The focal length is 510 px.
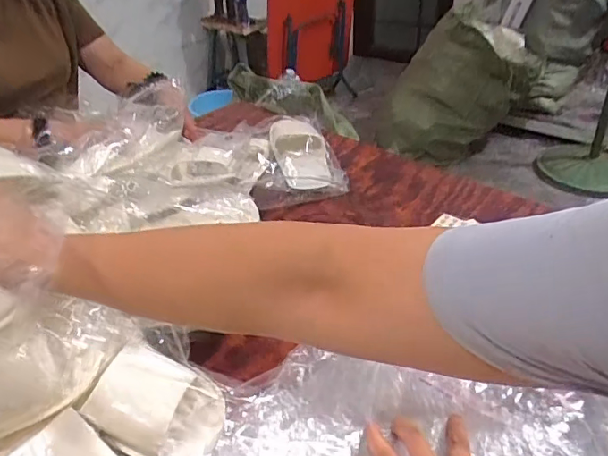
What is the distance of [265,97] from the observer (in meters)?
1.422

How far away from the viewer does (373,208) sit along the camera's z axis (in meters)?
0.798

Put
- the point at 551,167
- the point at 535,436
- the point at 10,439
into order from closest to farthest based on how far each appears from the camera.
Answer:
the point at 10,439, the point at 535,436, the point at 551,167

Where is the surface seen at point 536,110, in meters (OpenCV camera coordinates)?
(1.107, -0.559, 2.428)

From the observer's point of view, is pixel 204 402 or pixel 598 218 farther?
pixel 204 402

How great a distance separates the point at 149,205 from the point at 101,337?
185 mm

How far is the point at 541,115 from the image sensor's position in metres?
2.446

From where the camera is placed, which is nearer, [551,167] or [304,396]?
[304,396]

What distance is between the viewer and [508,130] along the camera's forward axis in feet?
7.930

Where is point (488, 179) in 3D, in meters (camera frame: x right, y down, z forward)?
(0.840, -0.222, 2.322)

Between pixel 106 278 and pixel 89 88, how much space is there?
992mm

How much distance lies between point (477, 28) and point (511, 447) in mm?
1979

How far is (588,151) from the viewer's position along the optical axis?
7.477 ft

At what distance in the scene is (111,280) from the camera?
0.385 m

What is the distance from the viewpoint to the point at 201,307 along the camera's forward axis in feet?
1.239

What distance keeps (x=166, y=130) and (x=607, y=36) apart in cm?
240.6

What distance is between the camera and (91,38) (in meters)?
1.125

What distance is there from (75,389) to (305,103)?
115.6 cm

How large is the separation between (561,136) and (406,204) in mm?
1827

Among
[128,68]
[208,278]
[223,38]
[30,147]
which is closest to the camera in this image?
[208,278]

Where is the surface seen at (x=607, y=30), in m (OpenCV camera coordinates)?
(1.414, -0.918, 2.378)

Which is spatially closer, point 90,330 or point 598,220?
point 598,220

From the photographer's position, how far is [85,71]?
119.9 centimetres
